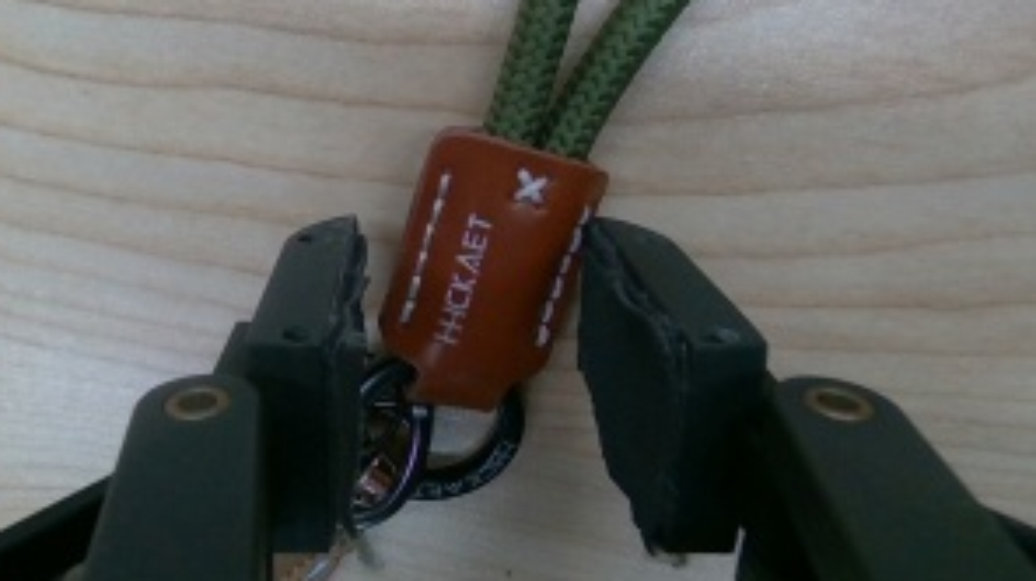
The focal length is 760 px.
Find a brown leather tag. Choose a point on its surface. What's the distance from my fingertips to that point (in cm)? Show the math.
Where the fingertips would meet: pixel (471, 295), depth ≈ 11.2 cm
Brown leather tag: pixel (509, 197), depth ≈ 8.3 cm
Forward = object depth - fingertip depth = 8.3 - 11.2 = -2.9 cm
Right of the fingertips ≈ 0.2 cm
Down from the fingertips ≈ -1.3 cm
Total distance = √(forward² + right² + down²) = √((-2.9)² + 0.2² + (-1.3)²) = 3.2 cm
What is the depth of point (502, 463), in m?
0.117
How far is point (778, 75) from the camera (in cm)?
10.4
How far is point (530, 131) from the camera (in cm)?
8.5
